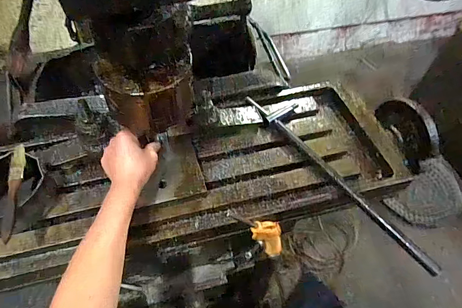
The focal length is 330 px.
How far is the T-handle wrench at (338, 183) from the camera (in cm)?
53.0
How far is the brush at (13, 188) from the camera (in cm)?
45.6
